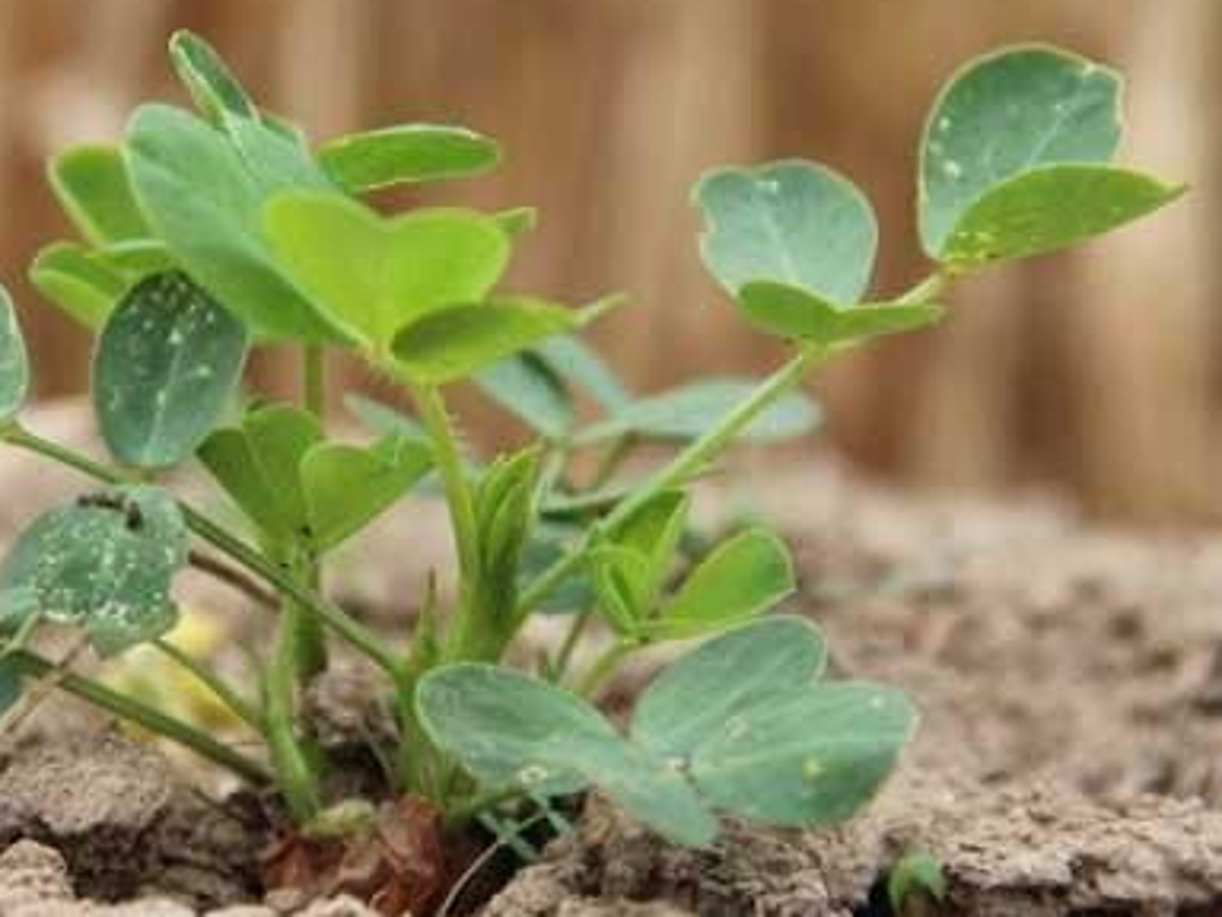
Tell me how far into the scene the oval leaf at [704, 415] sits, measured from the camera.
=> About 61.0 cm from the camera.
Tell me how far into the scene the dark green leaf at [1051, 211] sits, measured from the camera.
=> About 51.8 cm from the camera.
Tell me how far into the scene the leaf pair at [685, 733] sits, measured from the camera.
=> About 51.3 cm from the camera.
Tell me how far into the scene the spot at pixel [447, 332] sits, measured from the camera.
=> About 50.4 cm from the camera.
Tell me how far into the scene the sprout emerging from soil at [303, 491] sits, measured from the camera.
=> About 52.8 cm from the camera.
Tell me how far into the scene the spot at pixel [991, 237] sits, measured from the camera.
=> About 52.5 cm from the camera.
